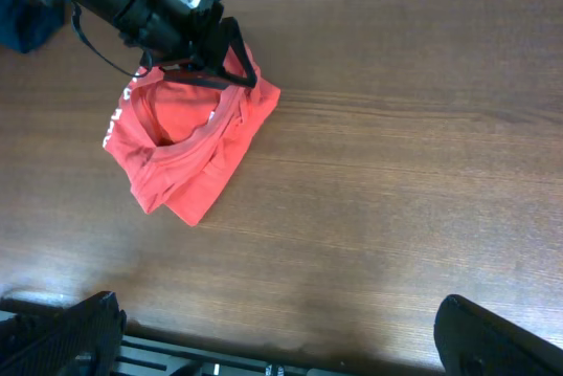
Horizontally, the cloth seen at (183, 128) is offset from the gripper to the left.
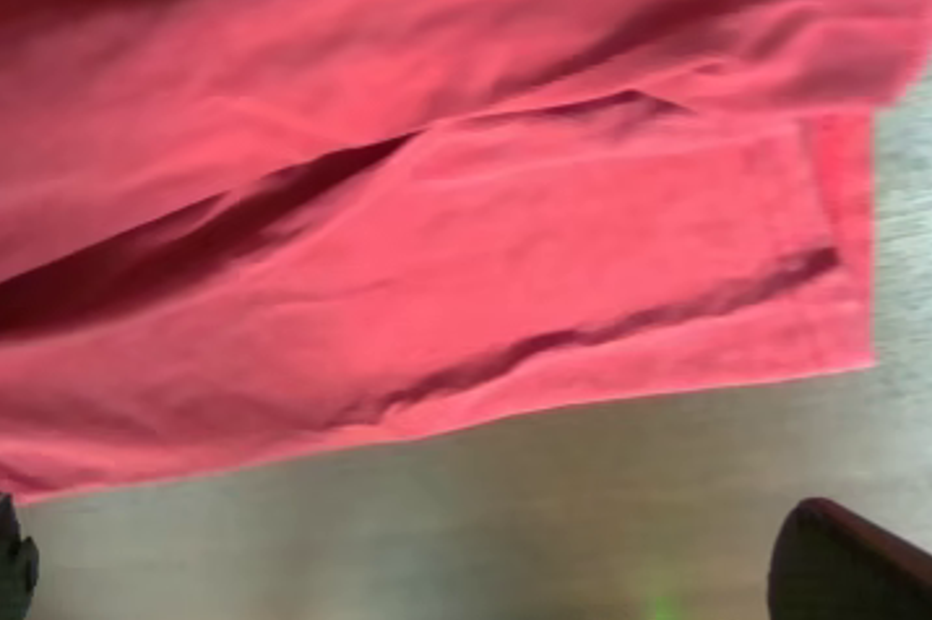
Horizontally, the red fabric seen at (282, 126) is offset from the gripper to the left.
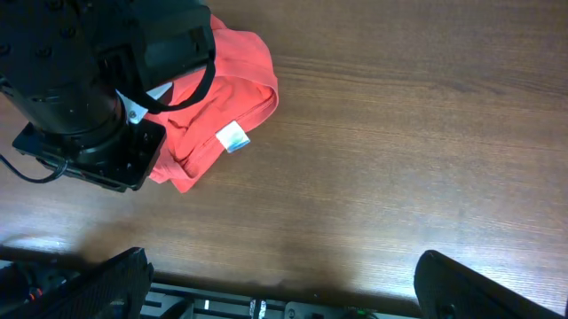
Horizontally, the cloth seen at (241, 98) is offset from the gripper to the left.
